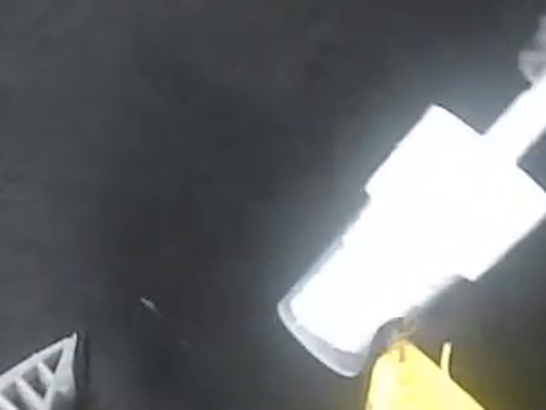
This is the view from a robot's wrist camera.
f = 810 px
From the lens, the spot at (113, 100) is about 0.14 m away.
The estimated depth of the spot at (379, 136) from the camera is 0.15 m.
The camera is separated from the spot at (537, 314) by 0.15 m.
Along the camera's viewing axis, the spot at (127, 168) is 0.14 m out.
The estimated depth of the spot at (22, 319) from the camera is 0.14 m.
Measured from the camera, the spot at (323, 336) is 0.14 m away.
The spot at (316, 84) lies at roughly 0.14 m from the camera.
